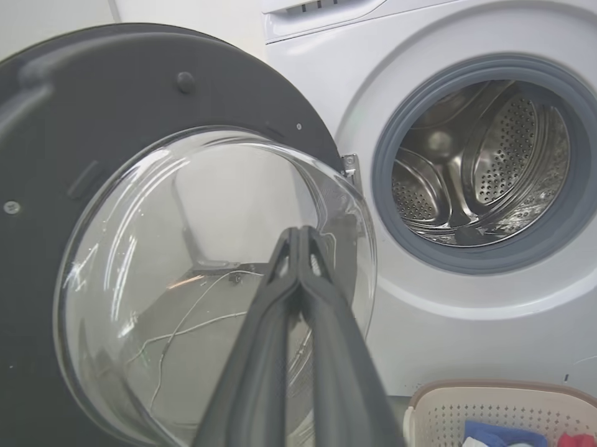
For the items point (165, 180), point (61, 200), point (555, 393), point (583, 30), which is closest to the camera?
point (61, 200)

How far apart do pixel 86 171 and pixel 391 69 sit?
0.401 m

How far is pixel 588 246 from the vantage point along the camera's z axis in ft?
1.462

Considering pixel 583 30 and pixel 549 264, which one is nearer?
pixel 583 30

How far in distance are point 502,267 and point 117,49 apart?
0.582 metres

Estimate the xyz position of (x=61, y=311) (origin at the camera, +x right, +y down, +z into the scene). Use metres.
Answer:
(-0.141, 0.052, 0.184)

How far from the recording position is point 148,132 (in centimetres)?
22.5

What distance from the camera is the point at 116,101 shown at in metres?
0.206

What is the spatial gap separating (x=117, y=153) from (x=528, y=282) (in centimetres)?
60.3

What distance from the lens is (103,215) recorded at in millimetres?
203

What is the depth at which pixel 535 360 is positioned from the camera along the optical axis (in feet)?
1.726

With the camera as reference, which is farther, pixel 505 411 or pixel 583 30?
pixel 505 411

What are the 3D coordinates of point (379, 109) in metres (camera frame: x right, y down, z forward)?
(0.122, -0.174, 0.452)

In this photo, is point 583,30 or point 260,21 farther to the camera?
point 260,21

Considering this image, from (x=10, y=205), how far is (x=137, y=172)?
71 millimetres

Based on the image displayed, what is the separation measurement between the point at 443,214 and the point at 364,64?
55.5 cm

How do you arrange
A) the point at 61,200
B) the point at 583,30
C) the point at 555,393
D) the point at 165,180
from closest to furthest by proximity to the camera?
the point at 61,200
the point at 165,180
the point at 583,30
the point at 555,393

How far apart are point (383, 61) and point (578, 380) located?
0.666 metres

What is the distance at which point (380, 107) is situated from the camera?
0.450 m

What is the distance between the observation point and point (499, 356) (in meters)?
0.539

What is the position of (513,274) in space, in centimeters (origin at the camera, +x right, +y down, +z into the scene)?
(36.2, 8.6, 49.2)

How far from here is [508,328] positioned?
20.21 inches

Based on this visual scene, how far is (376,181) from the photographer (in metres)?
0.492
